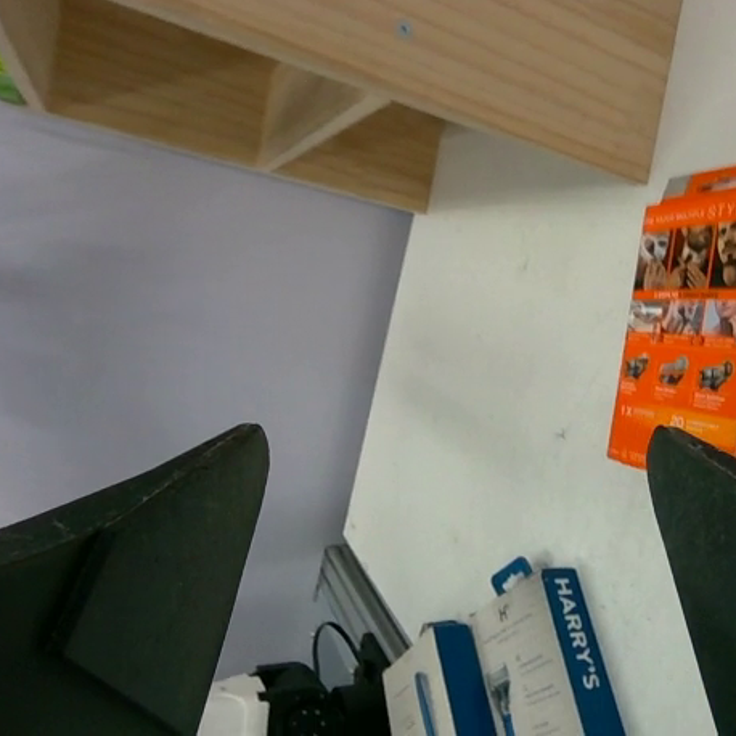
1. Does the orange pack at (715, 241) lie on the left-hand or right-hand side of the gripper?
right
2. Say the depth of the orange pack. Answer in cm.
37.4
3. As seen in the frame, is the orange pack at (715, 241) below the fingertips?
no
